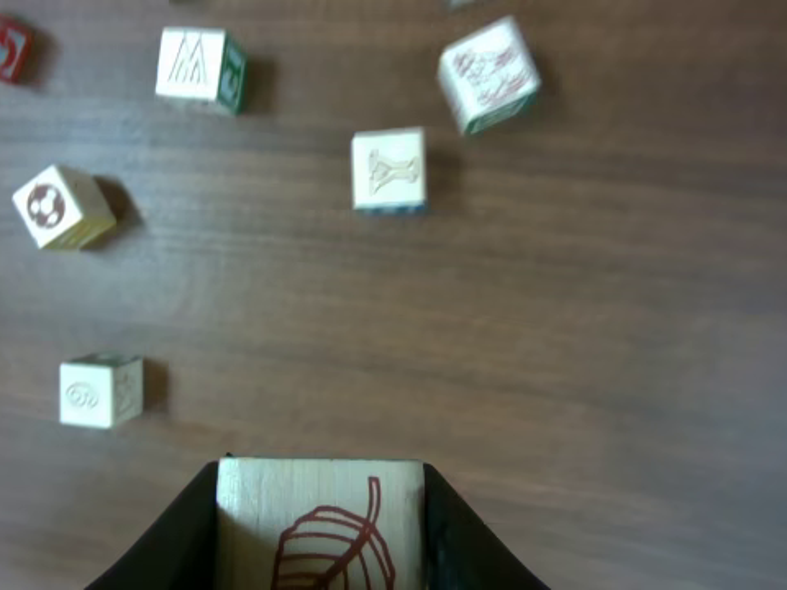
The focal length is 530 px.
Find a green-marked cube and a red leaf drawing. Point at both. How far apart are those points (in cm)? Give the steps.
Green-marked cube: at (200, 82), depth ~ 23.5 cm
Red leaf drawing: at (332, 554), depth ~ 7.8 cm
Offset across the image ~ 14.3 cm
Depth offset = 23.5 - 7.8 = 15.7 cm
Straight-line distance = sqrt(offset across the image**2 + depth offset**2) = sqrt(14.3**2 + 15.7**2) = 21.2 cm
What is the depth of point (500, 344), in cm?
24.6
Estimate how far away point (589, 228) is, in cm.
23.6
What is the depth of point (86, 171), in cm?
28.1
